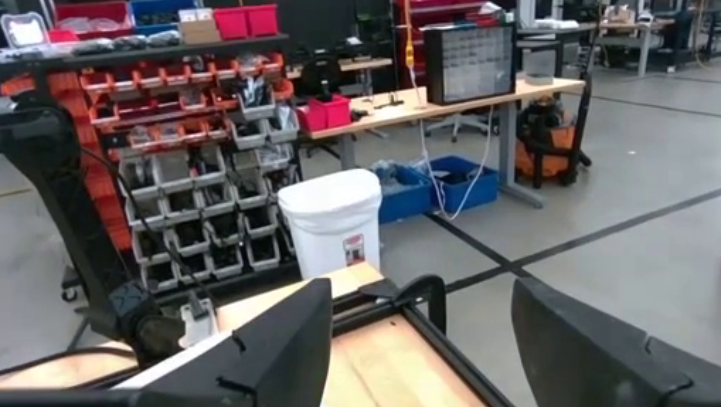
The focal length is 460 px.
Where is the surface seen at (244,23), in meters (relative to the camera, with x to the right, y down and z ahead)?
(-0.533, -0.827, 2.142)

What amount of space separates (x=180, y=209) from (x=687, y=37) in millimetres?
6497

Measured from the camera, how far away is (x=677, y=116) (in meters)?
4.603

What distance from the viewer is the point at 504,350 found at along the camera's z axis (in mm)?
1851

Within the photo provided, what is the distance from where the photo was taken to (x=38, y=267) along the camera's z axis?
289.8 centimetres

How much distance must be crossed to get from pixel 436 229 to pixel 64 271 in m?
2.313

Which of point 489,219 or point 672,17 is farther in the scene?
point 672,17

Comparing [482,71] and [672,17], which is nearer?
[482,71]

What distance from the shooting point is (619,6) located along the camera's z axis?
553.3 cm

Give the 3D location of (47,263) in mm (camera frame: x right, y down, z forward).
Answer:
(-1993, 380, 2948)

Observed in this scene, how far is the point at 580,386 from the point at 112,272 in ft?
1.961

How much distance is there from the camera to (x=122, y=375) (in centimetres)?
67.4

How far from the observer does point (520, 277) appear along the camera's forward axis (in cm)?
232.9

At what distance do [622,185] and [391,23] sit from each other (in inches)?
119.67

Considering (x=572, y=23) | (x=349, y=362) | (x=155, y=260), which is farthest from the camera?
(x=572, y=23)

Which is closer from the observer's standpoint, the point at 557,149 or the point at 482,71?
the point at 482,71

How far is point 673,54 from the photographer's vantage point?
5.808 metres

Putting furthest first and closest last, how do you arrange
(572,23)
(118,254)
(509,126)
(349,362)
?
(572,23), (509,126), (349,362), (118,254)

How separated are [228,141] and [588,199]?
2.383 m

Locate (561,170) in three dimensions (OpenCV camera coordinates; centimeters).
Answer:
(149.6, -24.2, 334.8)

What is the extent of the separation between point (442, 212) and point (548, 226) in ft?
2.285

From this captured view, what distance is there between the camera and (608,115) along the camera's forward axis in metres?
4.888

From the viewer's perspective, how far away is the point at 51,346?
6.993 feet
